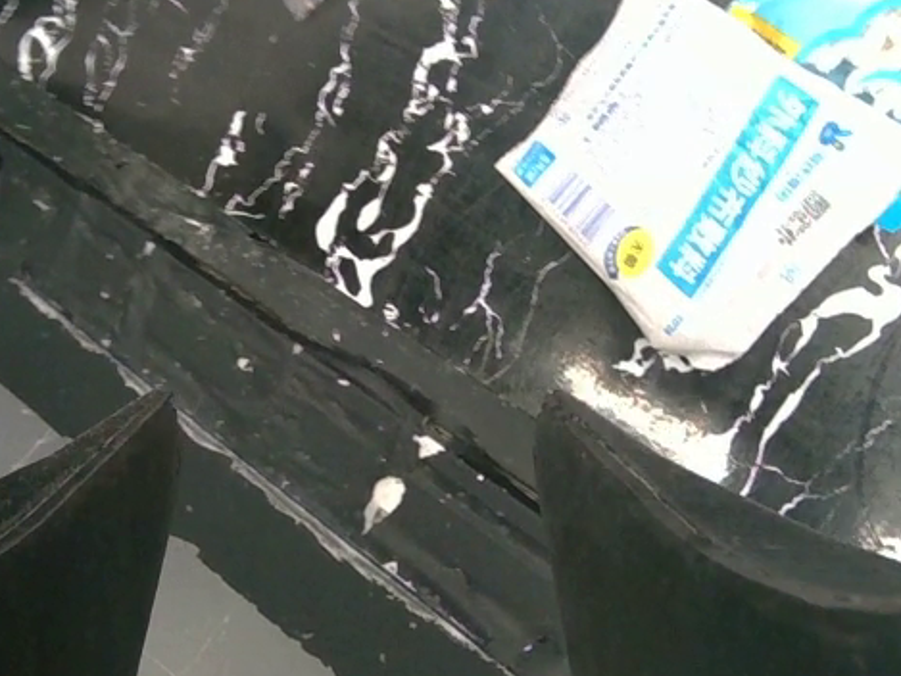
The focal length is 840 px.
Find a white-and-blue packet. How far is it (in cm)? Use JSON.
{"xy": [721, 156], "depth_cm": 26.8}
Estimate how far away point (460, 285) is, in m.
0.340
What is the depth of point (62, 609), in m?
0.092
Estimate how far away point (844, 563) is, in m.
0.073
